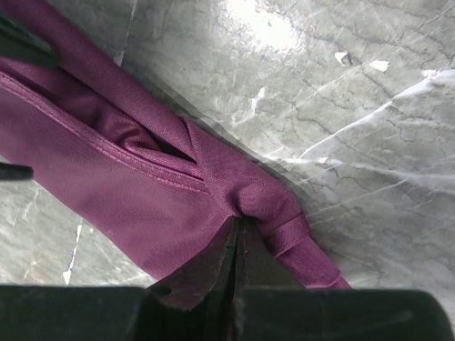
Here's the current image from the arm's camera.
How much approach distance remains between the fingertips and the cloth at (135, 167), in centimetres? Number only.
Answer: 1.6
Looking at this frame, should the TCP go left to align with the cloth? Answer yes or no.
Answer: yes
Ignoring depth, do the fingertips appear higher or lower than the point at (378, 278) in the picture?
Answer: higher
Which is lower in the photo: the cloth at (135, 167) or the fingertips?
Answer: the fingertips
